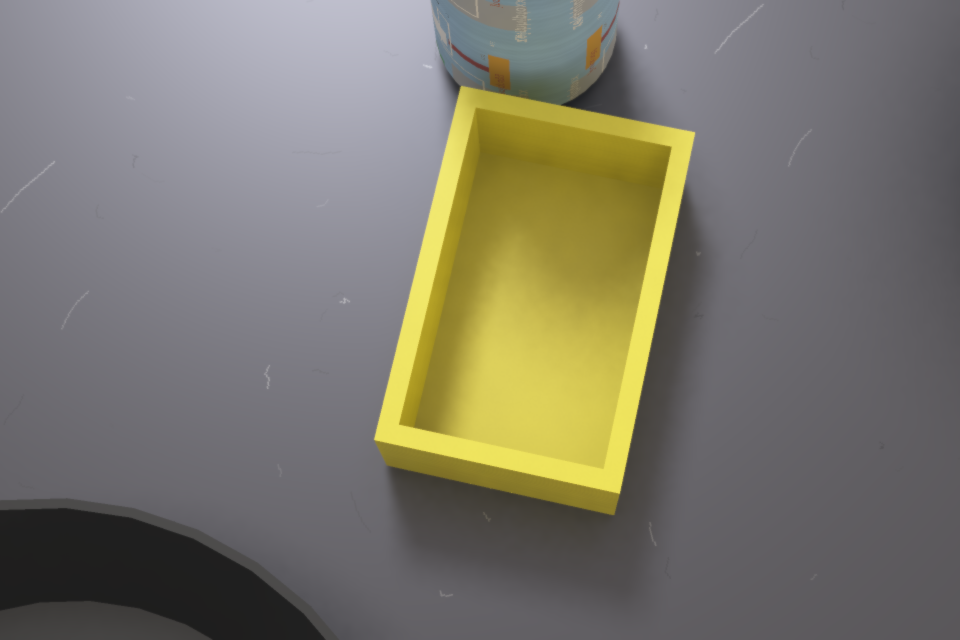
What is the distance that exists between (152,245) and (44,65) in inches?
3.10

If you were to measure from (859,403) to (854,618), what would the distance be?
0.231 ft

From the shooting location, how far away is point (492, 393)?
58.5cm

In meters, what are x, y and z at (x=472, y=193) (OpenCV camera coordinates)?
(-0.003, -0.043, 0.603)

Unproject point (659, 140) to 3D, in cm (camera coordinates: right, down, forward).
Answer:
(5.7, -5.7, 56.2)

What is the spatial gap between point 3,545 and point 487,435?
15.7 cm

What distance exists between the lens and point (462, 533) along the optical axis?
57.7cm

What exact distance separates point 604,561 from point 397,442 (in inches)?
3.30

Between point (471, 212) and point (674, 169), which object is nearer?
point (674, 169)

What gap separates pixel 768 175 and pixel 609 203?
0.182 feet

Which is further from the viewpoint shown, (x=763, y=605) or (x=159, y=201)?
(x=159, y=201)

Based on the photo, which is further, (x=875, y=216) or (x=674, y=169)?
(x=875, y=216)

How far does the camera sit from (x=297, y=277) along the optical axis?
601 mm

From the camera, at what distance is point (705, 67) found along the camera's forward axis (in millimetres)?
615

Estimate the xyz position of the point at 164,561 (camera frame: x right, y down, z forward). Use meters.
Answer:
(-0.098, 0.075, 0.547)

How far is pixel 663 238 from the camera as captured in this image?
1.817 ft

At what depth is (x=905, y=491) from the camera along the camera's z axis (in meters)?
0.57

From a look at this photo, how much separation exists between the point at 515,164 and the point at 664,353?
8.3 cm

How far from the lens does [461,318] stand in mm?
592

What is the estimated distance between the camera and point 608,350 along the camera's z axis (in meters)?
0.59

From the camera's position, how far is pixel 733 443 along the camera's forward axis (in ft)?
1.91
